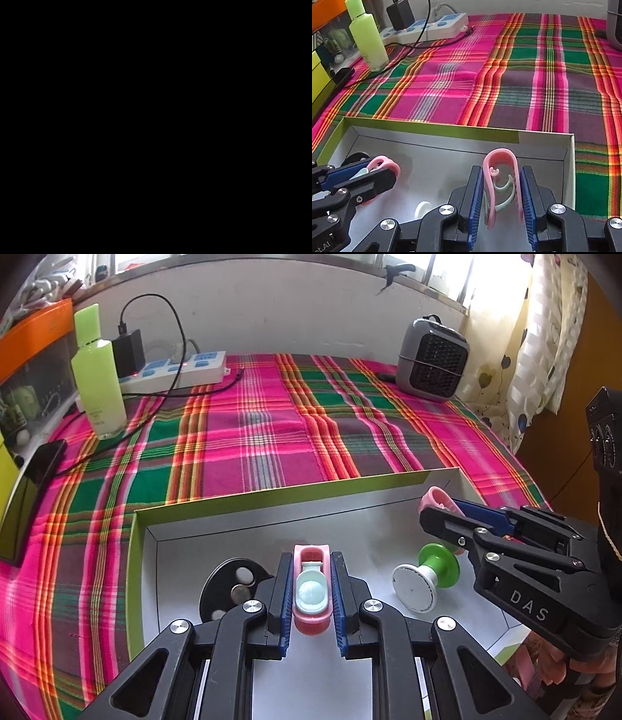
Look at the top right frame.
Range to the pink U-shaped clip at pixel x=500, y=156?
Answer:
Close to 0.120 m.
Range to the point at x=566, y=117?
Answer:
Close to 0.165 m.
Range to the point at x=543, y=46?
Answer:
Close to 0.255 m.
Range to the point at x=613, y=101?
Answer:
Close to 0.160 m.
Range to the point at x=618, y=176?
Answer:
Close to 0.115 m.
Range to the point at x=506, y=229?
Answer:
Close to 0.120 m.
